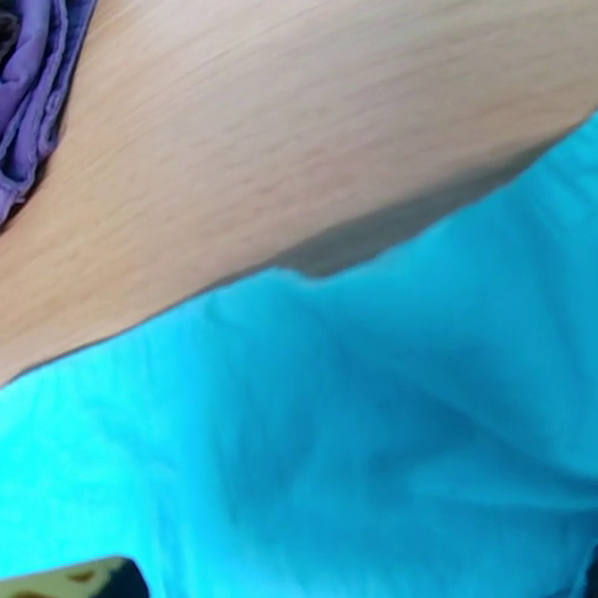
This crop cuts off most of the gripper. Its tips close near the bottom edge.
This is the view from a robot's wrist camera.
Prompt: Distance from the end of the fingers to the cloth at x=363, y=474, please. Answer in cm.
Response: 3.7 centimeters

